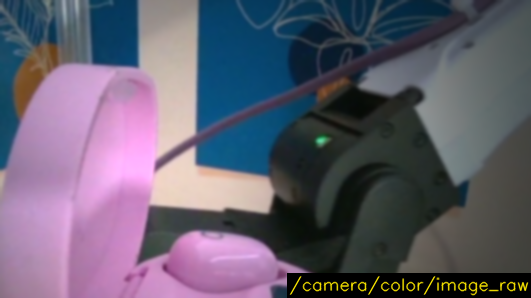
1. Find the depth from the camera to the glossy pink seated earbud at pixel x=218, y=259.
About 3.3 in.
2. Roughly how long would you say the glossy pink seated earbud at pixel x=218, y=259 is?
About 0.8 in.
